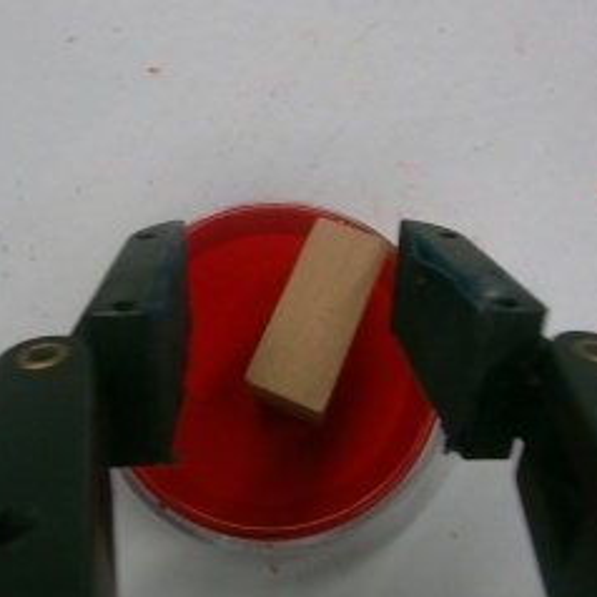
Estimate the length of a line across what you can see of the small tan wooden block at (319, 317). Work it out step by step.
Actual span ≈ 1.5 cm
Edges: (280, 301), (354, 332)
Span in the image = √((354 - 280)² + (332 - 301)²) = 80 px
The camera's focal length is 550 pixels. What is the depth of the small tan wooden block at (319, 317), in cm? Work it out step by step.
Distance from the camera = focal length · actual span / span in the image = 550 · 1.5 / 80 = 10.3 cm
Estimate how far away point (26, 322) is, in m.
0.143
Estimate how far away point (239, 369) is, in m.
0.122
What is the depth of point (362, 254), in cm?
10.3
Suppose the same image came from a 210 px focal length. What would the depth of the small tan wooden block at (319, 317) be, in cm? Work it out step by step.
Distance from the camera = focal length · actual span / span in the image = 210 · 1.5 / 80 = 3.9 cm
